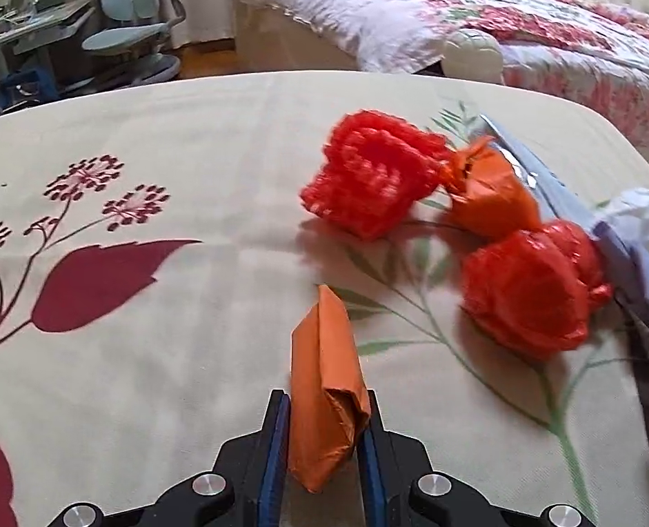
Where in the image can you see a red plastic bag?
[526, 288]

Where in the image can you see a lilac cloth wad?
[647,267]

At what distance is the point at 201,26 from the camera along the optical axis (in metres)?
2.415

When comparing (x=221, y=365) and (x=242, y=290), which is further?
(x=242, y=290)

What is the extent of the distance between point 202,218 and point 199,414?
0.348 feet

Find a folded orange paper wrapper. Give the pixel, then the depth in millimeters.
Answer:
(326, 385), 90 millimeters

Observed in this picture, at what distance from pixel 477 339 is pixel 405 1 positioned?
0.726m

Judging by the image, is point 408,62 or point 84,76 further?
point 84,76

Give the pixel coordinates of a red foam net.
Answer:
[371, 178]

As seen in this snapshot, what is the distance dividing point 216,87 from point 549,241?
0.310m

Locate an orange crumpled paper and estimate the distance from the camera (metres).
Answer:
(496, 193), 0.163 metres

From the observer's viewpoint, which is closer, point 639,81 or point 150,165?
point 150,165

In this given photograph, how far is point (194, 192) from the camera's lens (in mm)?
222

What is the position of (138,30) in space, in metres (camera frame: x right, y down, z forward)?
(-0.959, -1.240, 1.841)

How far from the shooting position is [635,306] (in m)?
0.144

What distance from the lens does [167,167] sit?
244mm

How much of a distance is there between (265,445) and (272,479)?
0.012 m

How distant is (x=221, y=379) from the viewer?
140 millimetres

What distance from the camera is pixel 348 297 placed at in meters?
0.168

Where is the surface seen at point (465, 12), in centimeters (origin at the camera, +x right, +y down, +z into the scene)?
(24.1, -43.9, 61.7)

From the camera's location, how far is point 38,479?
4.22 inches

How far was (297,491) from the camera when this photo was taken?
0.113 metres
